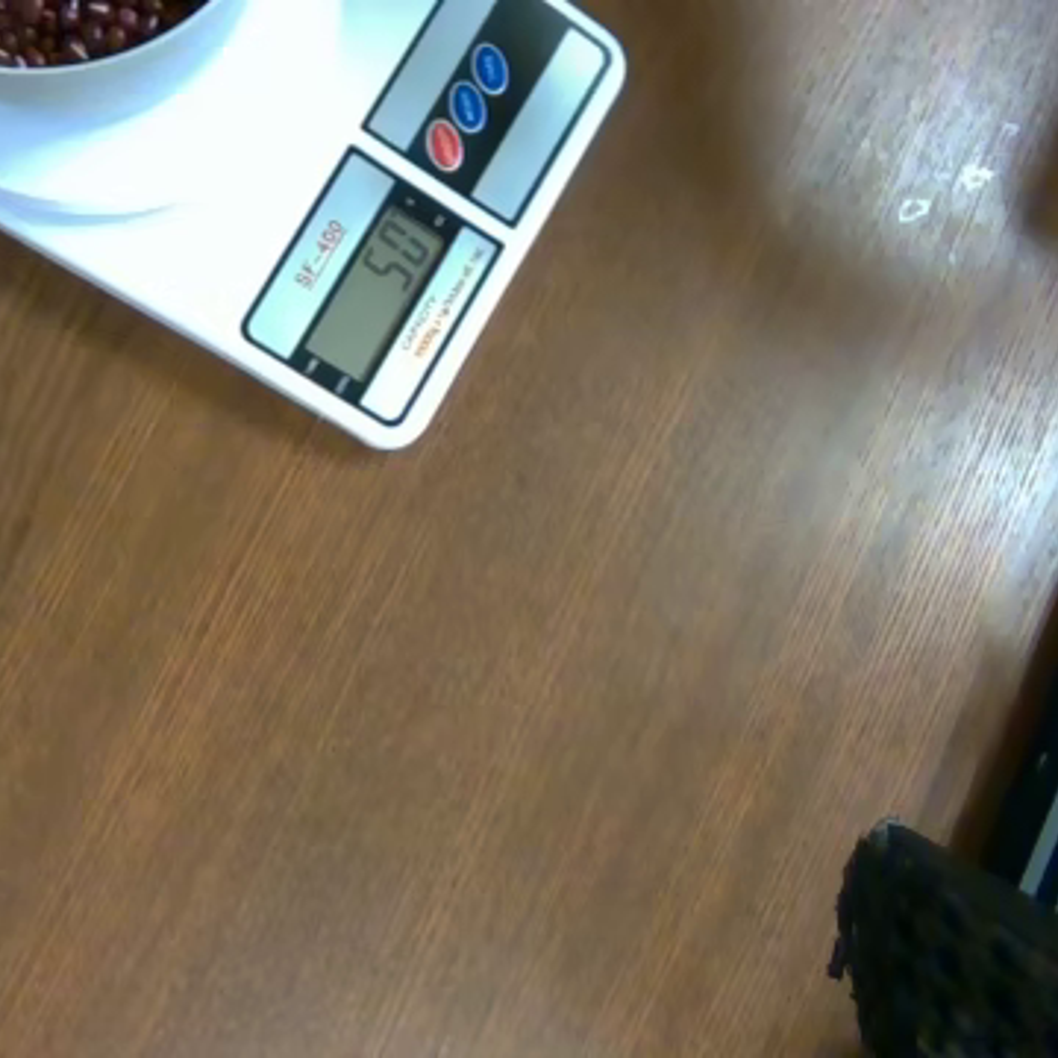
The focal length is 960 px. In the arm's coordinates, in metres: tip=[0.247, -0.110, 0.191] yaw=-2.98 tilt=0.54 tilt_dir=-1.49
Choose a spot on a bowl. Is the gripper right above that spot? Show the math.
Bowl: at (113, 86)
Going straight down, the gripper lands at: (376, 693)
Offset right in the picture: about -0.067 m
Offset up in the picture: about 0.154 m
Picture right, in the arm's axes = (cos(yaw), sin(yaw)) = (cos(-2.98), sin(-2.98)) = (-0.987, -0.161)
Picture up, in the arm's axes = (-sin(yaw), cos(yaw)) = (0.161, -0.987)
Move = offset right * picture right + offset up * picture up = -0.067 * (-0.987, -0.161) + 0.154 * (0.161, -0.987) = (0.091, -0.141) m
Goal = tip + move = (0.247, -0.110) + (0.091, -0.141) = (0.338, -0.251) m
Length of the move = sqrt(0.091^2 + (-0.141)^2) = 0.168 m
Lined up (within 0.02 m)? 0.168 >= 0.02, so no
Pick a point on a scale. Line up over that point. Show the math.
Scale: at (304, 210)
Going straight down, the gripper lands at: (376, 693)
Offset right in the picture: about -0.023 m
Offset up in the picture: about 0.145 m
Picture right, in the arm's axes = (cos(yaw), sin(yaw)) = (cos(-2.98), sin(-2.98)) = (-0.987, -0.161)
Picture up, in the arm's axes = (-sin(yaw), cos(yaw)) = (0.161, -0.987)
Move = offset right * picture right + offset up * picture up = -0.023 * (-0.987, -0.161) + 0.145 * (0.161, -0.987) = (0.046, -0.139) m
Goal = tip + move = (0.247, -0.110) + (0.046, -0.139) = (0.293, -0.249) m
Length of the move = sqrt(0.046^2 + (-0.139)^2) = 0.146 m
Lined up before the move (within 0.02 m)? 0.146 >= 0.02, so no
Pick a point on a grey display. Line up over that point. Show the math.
Grey display: at (395, 263)
Going straight down, the gripper lands at: (376, 693)
Offset right in the picture: about 0.004 m
Offset up in the picture: about 0.131 m
Picture right, in the arm's axes = (cos(yaw), sin(yaw)) = (cos(-2.98), sin(-2.98)) = (-0.987, -0.161)
Picture up, in the arm's axes = (-sin(yaw), cos(yaw)) = (0.161, -0.987)
Move = offset right * picture right + offset up * picture up = 0.004 * (-0.987, -0.161) + 0.131 * (0.161, -0.987) = (0.017, -0.130) m
Goal = tip + move = (0.247, -0.110) + (0.017, -0.130) = (0.264, -0.240) m
Length of the move = sqrt(0.017^2 + (-0.130)^2) = 0.131 m
Lined up before the move (within 0.02 m)? 0.131 >= 0.02, so no
